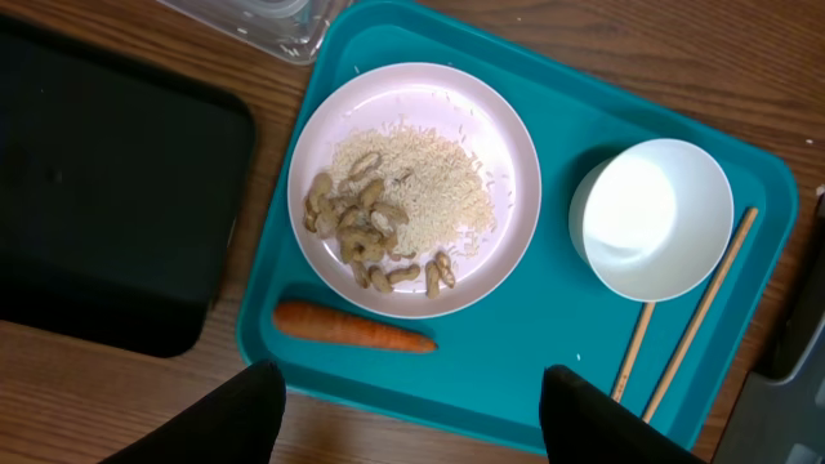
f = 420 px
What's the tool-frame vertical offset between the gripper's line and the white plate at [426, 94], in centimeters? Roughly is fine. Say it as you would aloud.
Three centimetres up
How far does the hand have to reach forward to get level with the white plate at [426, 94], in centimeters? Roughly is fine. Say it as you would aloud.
Twenty-five centimetres
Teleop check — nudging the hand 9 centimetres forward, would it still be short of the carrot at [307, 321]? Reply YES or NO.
YES
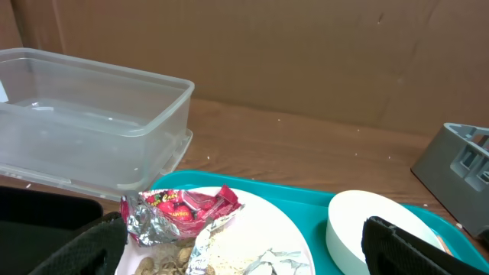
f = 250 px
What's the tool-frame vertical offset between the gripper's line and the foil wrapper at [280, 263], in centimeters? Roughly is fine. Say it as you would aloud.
Twelve centimetres down
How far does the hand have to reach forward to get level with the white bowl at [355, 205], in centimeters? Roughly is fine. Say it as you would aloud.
Sixteen centimetres
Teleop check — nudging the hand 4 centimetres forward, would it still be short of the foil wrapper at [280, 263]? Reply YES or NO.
YES
